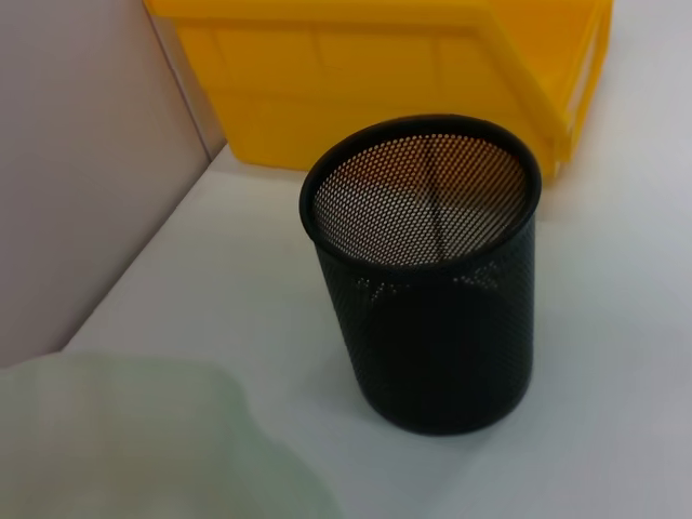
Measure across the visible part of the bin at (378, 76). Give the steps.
Real size ≈ 21.9 cm
Edges: (204, 93), (594, 93)
Size in pixels = 594 − 204 = 390 px
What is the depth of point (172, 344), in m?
0.34
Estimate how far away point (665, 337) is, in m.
0.28
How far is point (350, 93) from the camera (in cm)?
34.3
